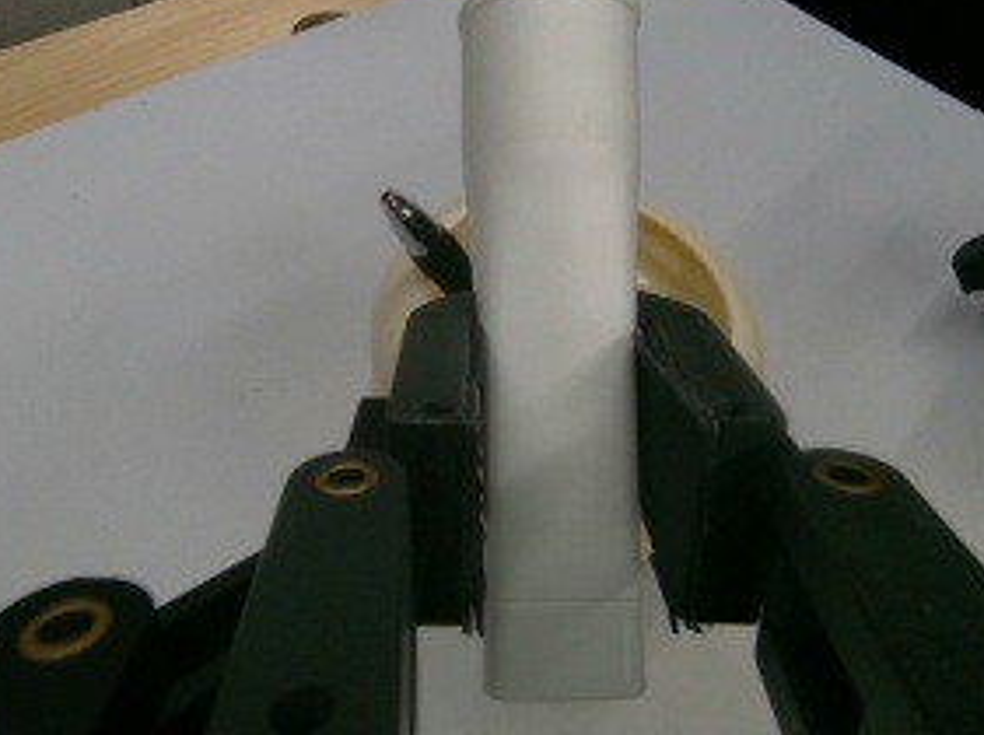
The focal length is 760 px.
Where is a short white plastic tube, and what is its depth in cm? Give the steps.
Location: (548, 22)
Edges: (488, 336), (631, 335)
Apparent size = √((631 − 488)² + (336 − 335)²) = 143 px
Actual size ≈ 1.5 cm
Depth = focal length × actual size / apparent size = 760 × 1.5 / 143 = 8.0 cm
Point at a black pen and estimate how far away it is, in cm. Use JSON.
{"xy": [432, 250], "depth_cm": 17.5}
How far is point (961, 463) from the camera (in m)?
0.298
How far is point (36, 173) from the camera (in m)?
0.326
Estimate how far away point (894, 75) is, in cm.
47.3
